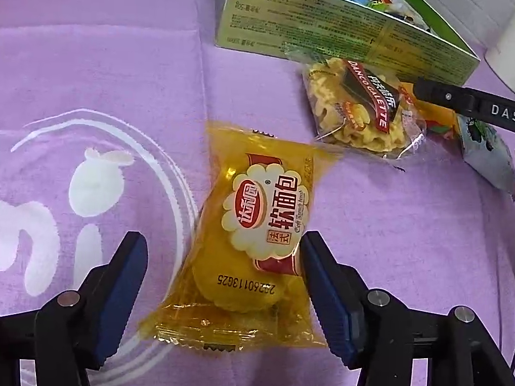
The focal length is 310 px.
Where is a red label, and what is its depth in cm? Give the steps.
Pixel: (251, 198)
Edges: (249, 179), (249, 228)
Size in the image = 228 - 179 = 49 px
Real size ≈ 1.9 cm
Distance = focal length · real size / size in the image = 310 · 1.9 / 49 = 12.0 cm
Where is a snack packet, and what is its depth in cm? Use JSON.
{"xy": [237, 293], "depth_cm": 10.8}
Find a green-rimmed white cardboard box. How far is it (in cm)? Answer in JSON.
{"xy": [267, 15], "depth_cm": 21.8}
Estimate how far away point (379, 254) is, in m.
0.16
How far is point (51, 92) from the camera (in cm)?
17.8
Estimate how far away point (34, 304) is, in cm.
10.6
